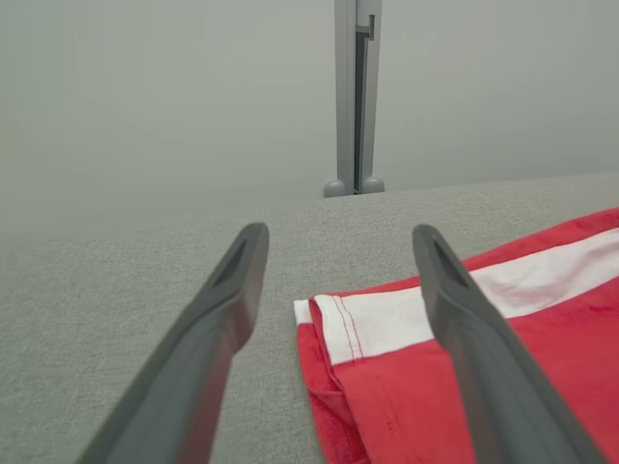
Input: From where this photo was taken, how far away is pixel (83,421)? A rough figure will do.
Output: Maybe 194 mm.
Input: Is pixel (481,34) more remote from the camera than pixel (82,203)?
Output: no
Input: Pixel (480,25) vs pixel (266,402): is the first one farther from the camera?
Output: yes
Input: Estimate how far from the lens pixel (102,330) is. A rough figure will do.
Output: It's about 243 mm away.
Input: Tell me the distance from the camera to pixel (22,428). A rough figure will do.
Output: It's roughly 195 mm from the lens.
